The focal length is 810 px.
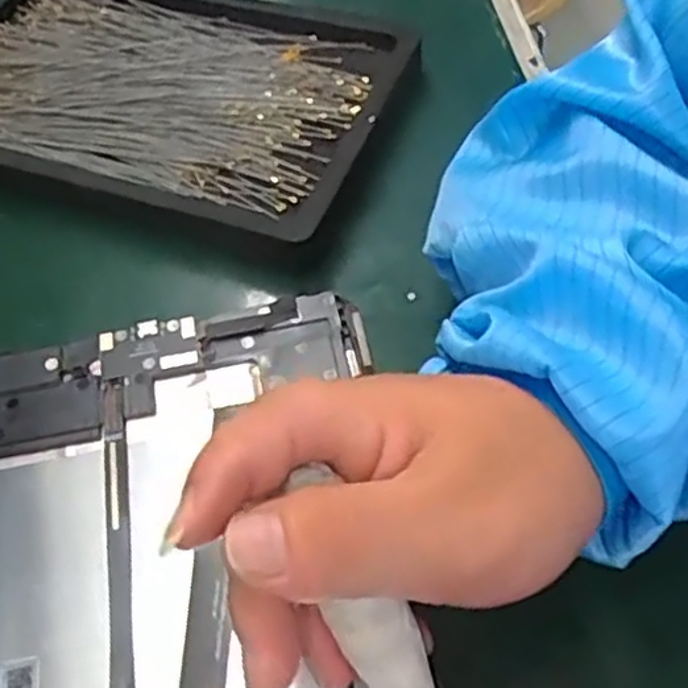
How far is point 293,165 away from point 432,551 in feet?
0.754

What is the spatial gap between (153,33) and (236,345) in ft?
0.705

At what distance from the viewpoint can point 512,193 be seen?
26.7 centimetres

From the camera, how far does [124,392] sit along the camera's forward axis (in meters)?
0.286

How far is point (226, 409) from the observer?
0.282m

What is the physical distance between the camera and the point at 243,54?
1.322ft

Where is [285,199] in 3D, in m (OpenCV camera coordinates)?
(-0.026, -0.064, 0.354)

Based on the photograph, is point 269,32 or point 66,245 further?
point 269,32

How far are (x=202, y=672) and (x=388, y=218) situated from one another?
210 millimetres

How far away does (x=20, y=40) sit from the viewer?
1.385 ft

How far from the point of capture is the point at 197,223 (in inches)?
13.36

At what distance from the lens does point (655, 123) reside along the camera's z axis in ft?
0.821

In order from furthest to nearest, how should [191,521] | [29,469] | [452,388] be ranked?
[29,469], [452,388], [191,521]

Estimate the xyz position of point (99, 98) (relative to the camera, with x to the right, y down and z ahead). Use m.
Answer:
(-0.121, -0.121, 0.389)

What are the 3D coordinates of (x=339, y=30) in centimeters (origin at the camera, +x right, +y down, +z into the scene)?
(-0.2, -16.2, 41.3)

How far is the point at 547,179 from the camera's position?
10.25 inches

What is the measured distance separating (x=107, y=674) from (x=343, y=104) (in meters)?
0.267

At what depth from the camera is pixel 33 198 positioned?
0.366 meters

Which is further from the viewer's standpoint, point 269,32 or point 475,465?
point 269,32

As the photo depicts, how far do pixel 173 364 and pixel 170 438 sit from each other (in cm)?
2.8

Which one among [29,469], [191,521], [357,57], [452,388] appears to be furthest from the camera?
[357,57]

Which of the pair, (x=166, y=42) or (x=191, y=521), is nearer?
(x=191, y=521)

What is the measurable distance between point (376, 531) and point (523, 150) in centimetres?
17.5
